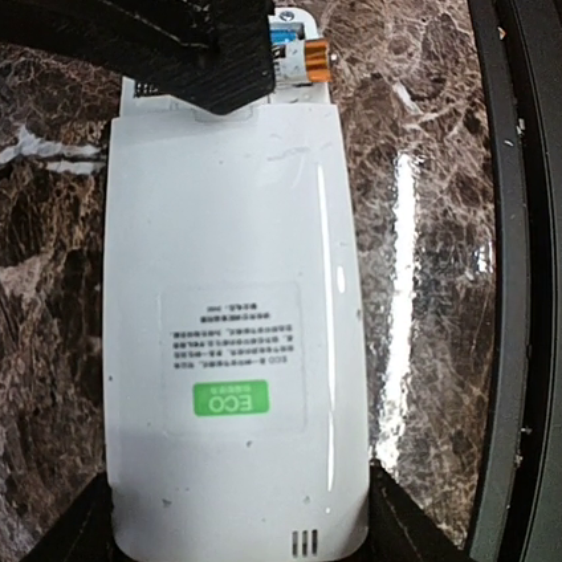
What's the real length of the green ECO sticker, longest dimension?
1.5 centimetres.
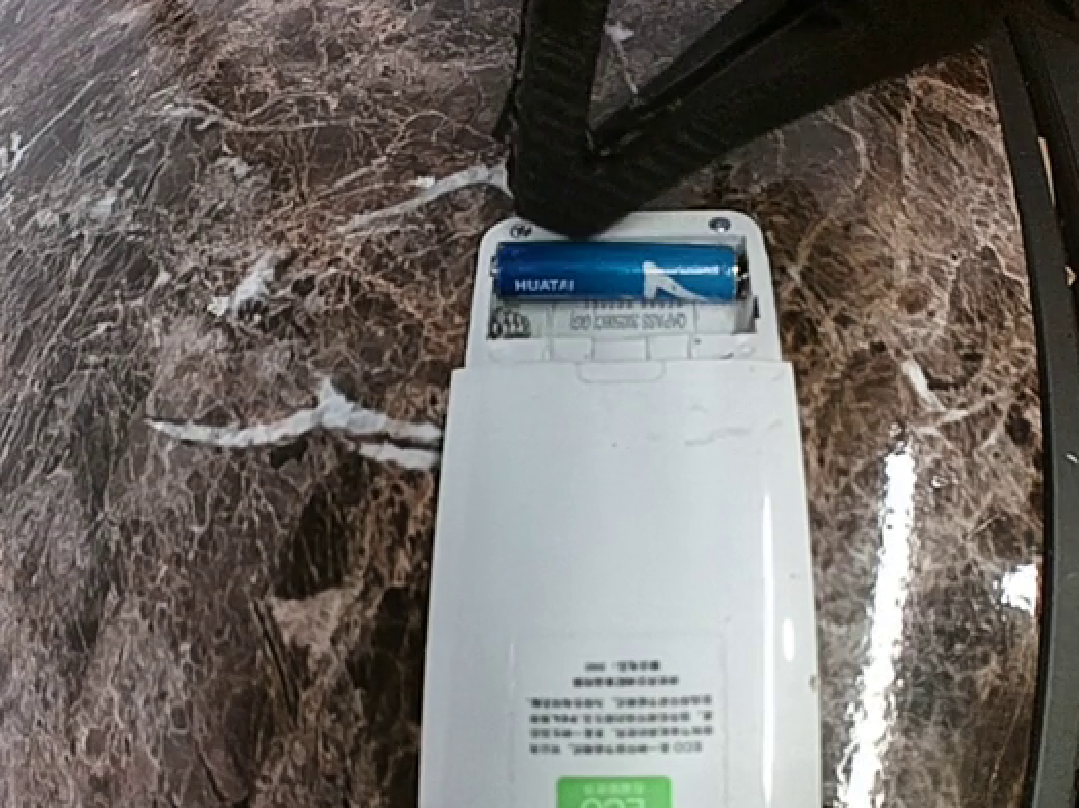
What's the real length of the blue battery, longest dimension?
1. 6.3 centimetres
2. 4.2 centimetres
2
